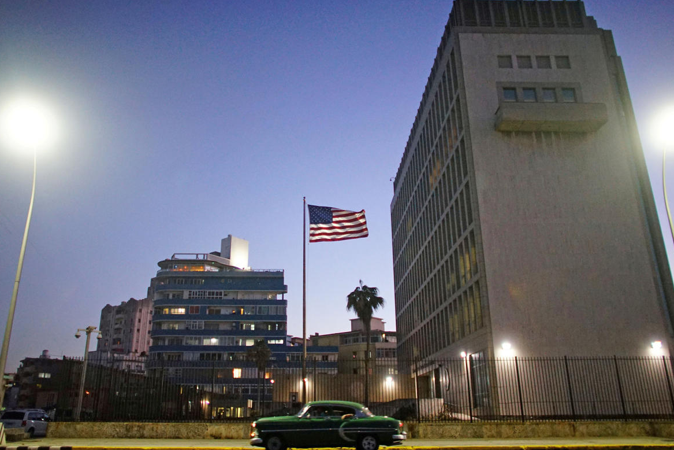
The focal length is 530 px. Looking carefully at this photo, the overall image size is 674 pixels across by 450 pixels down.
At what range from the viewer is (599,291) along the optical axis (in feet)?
122

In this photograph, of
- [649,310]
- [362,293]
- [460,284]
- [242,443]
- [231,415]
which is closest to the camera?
[242,443]

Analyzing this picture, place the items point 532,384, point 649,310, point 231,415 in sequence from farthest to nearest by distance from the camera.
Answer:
point 649,310
point 532,384
point 231,415

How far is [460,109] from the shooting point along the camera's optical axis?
44287 mm

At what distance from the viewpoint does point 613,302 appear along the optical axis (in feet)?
122

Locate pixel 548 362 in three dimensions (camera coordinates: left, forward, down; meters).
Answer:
(-13.92, 34.79, 9.05)

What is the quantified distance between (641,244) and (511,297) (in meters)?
10.8

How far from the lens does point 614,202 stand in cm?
3988

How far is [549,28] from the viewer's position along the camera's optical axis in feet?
144

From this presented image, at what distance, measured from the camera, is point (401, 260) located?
252 feet

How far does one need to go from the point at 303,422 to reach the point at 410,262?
54.3 meters

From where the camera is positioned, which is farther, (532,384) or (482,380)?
(482,380)

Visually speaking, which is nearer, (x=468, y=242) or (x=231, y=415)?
(x=231, y=415)

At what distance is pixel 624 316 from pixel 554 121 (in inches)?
588

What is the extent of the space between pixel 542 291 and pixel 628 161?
13505 mm

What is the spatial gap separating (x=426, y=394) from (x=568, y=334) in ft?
86.8

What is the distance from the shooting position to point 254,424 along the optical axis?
54.0ft

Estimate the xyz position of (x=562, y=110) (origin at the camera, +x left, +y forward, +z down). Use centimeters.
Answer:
(-1707, 4016, -864)

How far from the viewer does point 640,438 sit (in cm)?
2107

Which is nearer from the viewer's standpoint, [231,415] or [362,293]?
[231,415]

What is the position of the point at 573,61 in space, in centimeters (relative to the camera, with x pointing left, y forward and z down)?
(-1922, 4312, -1327)

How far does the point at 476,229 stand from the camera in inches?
1552

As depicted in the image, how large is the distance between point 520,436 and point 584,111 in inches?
1102
